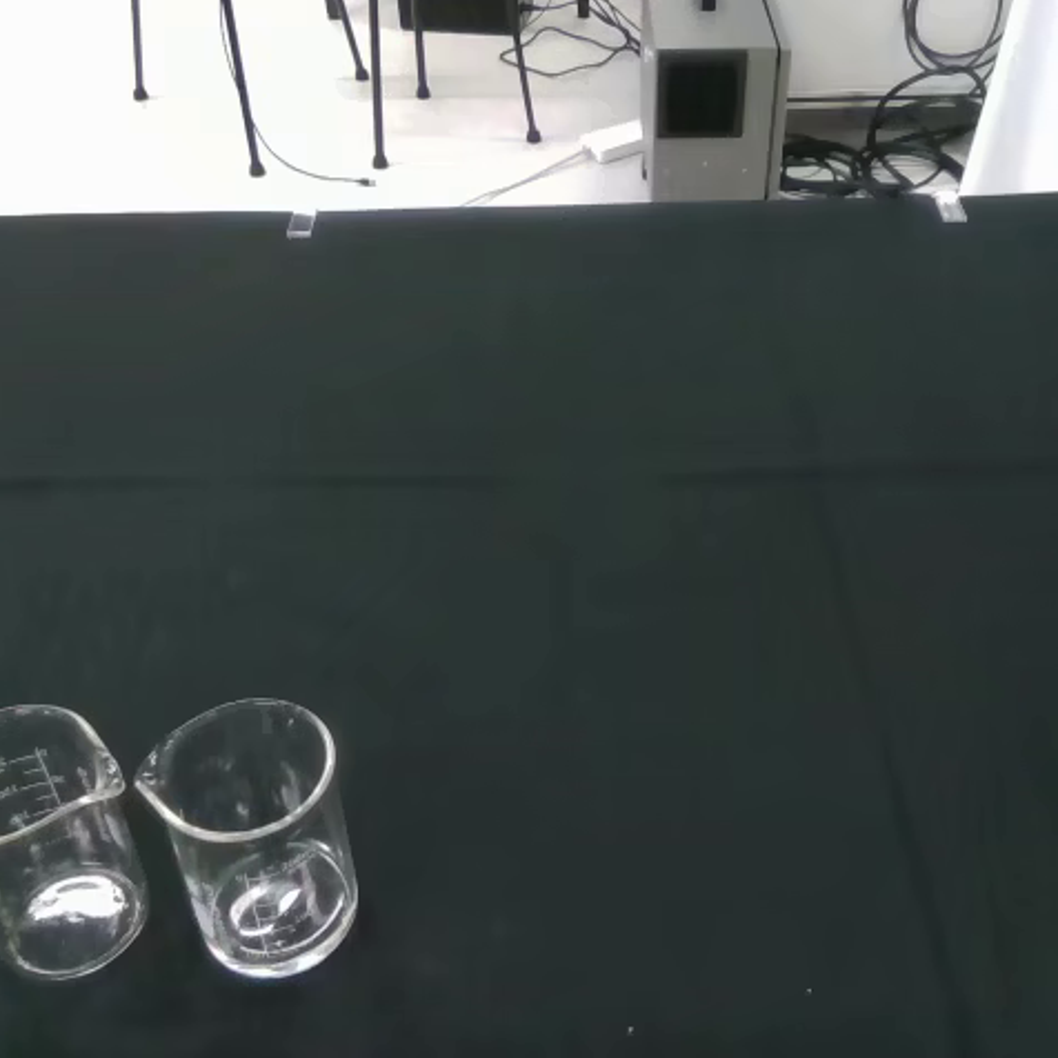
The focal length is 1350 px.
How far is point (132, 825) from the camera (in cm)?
60.9
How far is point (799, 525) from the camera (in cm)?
76.7
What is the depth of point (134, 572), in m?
0.736
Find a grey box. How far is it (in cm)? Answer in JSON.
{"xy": [707, 94], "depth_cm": 216.9}
